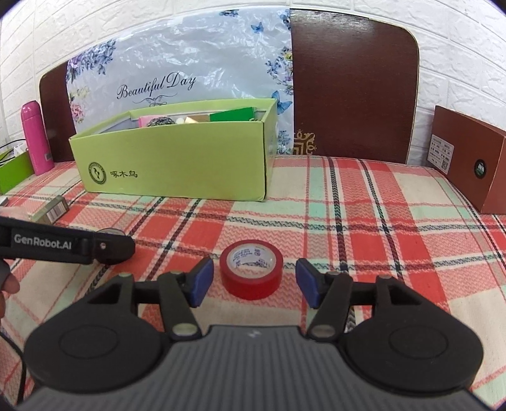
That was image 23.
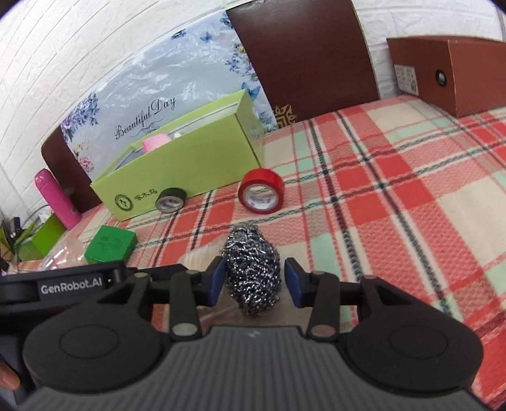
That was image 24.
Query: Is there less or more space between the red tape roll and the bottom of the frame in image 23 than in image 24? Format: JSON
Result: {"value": "less"}
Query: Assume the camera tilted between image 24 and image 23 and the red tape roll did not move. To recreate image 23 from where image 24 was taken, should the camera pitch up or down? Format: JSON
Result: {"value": "up"}
